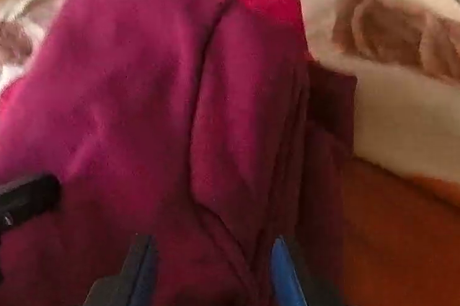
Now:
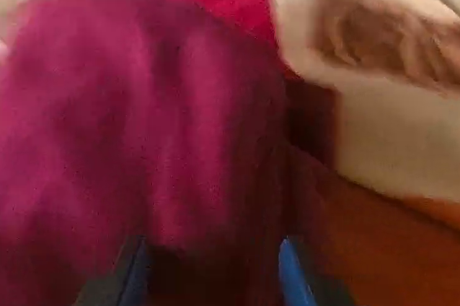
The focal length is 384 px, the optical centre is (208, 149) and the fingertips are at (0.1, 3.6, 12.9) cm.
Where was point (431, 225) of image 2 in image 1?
[440, 205]
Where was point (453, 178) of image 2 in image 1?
out of view
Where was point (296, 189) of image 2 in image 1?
[316, 163]
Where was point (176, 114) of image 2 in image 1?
[203, 98]
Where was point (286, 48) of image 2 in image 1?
[309, 40]
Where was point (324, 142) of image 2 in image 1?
[343, 125]
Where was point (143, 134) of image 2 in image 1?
[172, 115]
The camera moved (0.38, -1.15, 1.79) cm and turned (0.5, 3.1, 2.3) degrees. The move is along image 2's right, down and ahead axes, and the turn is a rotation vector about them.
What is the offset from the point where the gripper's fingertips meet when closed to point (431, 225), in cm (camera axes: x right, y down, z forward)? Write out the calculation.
In image 1: (440, 205)
Lens distortion: too large to triangulate
Depth ≈ 17.5 cm
Right of the camera ≈ 11.8 cm
Down from the camera ≈ 4.0 cm
Offset = (right, down, depth) - fingertips = (11.8, 4.0, 17.5) - (0.1, 3.6, 12.9) = (11.7, 0.4, 4.6) cm
Between the fingers? no
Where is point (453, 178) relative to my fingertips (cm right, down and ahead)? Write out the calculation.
In image 1: out of view, so can't triangulate
Depth ≈ 18.1 cm
Right of the camera ≈ 13.6 cm
Down from the camera ≈ 1.6 cm
Offset = (right, down, depth) - fingertips = (13.6, 1.6, 18.1) - (0.1, 3.6, 12.9) = (13.5, -2.0, 5.2) cm
Between the fingers? no
